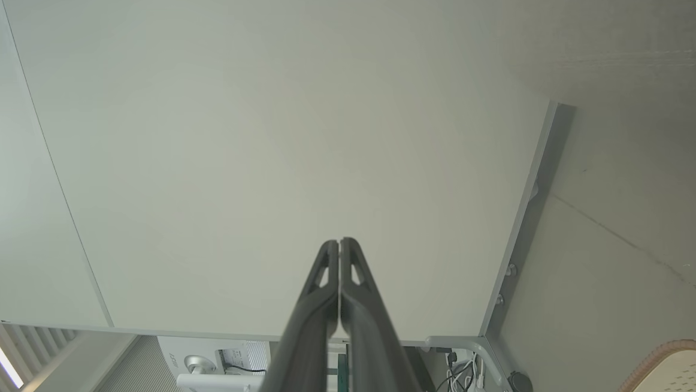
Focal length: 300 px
Q: Between pixel (565, 254) and pixel (519, 224), what's closest to the camera?
a. pixel (565, 254) b. pixel (519, 224)
A: a.
Q: Please give distance of pixel (233, 370) from pixel (519, 224).
a. 715 mm b. 405 mm c. 229 mm d. 1261 mm
A: d.
Q: Pixel (565, 254) from pixel (237, 191), distance?
a. 723 mm b. 451 mm
A: a.
Q: Find the distance between pixel (64, 207) and the camera.
a. 1418 mm b. 661 mm
A: b.
Q: Looking at this photo, what's the depth of pixel (530, 214)?
a. 434 mm b. 740 mm c. 1263 mm
A: b.
